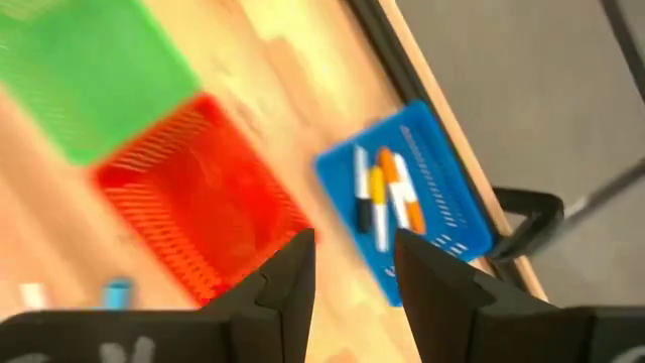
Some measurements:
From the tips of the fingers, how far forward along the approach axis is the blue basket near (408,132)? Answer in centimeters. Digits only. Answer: 23.0
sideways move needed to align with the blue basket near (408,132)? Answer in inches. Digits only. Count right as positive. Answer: 3.0
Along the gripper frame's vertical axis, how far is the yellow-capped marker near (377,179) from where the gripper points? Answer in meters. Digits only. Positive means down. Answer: 0.056
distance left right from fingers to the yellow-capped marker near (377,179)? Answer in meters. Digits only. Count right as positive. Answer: 0.043
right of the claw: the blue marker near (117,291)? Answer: no
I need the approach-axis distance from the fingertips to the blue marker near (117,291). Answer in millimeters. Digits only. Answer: 138
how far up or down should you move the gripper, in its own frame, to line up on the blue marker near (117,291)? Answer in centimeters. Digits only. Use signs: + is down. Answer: 13.5
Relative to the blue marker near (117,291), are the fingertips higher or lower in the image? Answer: higher
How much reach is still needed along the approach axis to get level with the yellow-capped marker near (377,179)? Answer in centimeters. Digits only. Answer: 21.1
